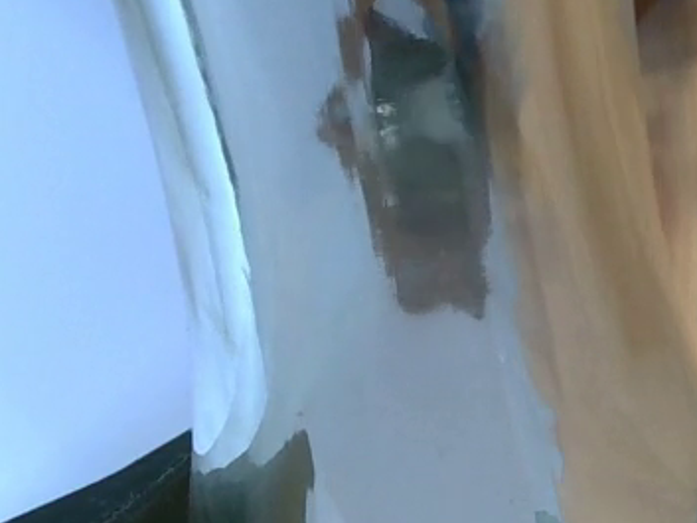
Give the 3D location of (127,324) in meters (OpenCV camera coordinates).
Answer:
(-0.157, 0.047, 0.654)

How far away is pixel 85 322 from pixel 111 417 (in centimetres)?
7.1

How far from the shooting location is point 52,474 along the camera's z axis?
0.639 metres

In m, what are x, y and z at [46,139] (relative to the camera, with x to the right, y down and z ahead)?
(-0.205, -0.083, 0.644)

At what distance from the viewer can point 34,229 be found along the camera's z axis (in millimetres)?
643

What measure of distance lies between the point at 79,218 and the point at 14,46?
4.74 inches

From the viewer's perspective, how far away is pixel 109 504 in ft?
0.345

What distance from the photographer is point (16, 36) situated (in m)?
0.637

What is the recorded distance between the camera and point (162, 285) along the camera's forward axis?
2.152 feet

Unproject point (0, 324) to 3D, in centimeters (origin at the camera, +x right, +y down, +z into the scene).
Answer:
(-23.7, 4.6, 63.9)

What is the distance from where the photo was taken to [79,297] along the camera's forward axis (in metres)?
0.649

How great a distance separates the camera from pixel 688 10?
460 mm

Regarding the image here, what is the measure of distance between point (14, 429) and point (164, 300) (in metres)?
0.135

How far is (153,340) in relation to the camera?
656 millimetres

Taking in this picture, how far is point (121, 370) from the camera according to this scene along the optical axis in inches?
25.71
